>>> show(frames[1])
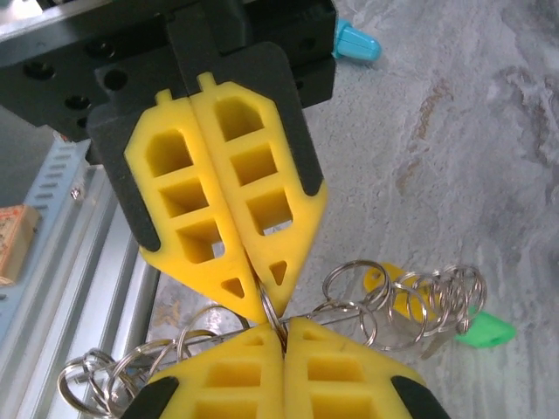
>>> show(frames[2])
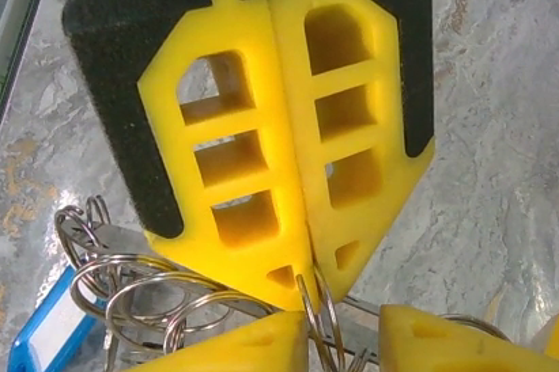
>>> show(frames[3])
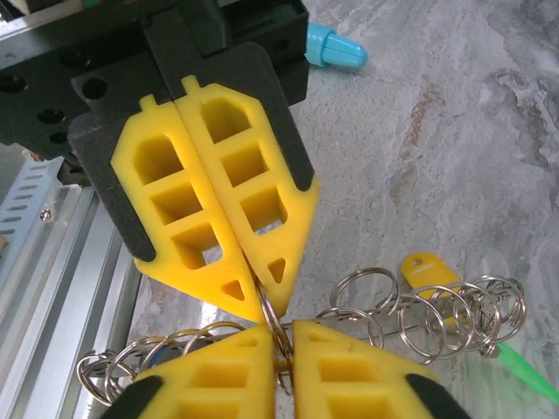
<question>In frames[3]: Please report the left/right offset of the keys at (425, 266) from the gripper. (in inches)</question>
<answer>right 3.0 in</answer>
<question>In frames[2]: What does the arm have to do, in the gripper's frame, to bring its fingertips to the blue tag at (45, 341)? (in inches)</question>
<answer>left 3.5 in, down 2.0 in, forward 1.8 in</answer>
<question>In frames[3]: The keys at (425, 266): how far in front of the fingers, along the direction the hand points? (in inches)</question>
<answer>3.1 in</answer>
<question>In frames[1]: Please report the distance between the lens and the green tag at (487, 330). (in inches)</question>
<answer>6.6 in</answer>
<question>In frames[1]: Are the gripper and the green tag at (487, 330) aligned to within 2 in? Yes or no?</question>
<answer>no</answer>
